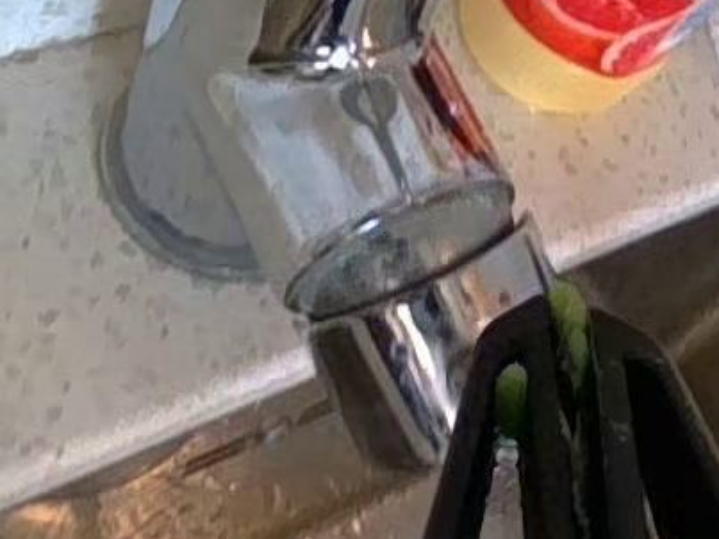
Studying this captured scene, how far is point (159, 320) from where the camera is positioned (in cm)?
25.2

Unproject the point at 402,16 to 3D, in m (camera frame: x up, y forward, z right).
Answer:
(0.040, 0.187, 0.007)

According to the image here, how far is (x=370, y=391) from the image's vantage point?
0.191 meters

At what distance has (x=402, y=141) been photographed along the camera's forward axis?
194 millimetres

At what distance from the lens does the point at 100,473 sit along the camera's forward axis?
9.84 inches

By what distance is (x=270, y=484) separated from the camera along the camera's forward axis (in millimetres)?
355

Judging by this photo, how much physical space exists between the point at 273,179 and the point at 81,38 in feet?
0.302

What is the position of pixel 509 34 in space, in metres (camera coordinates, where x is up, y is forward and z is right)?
(0.057, 0.287, 0.038)

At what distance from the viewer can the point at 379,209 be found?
0.625ft

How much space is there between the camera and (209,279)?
0.257 m

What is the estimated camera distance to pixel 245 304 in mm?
258

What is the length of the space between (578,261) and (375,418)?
12.3 cm

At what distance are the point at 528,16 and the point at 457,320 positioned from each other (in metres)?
0.117

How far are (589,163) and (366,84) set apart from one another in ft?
0.411

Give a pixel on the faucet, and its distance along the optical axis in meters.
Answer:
(334, 107), 0.193 meters
